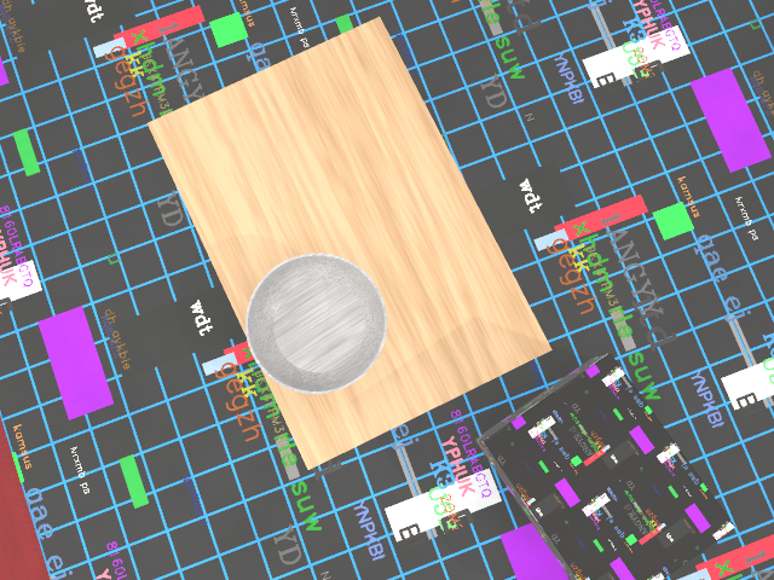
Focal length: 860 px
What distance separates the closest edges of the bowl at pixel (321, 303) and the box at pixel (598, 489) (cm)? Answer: About 9.2 centimetres.
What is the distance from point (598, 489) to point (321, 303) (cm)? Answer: About 24.0 centimetres.
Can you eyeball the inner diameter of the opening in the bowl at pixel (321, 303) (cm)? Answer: About 9.9 centimetres.
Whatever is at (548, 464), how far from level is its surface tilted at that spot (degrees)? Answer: About 0 degrees.
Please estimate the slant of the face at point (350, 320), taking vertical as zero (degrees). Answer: About 90 degrees.
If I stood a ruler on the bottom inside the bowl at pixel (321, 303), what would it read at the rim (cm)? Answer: About 2.8 centimetres.
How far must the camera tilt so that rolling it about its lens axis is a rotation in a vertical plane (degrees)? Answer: About 81 degrees.
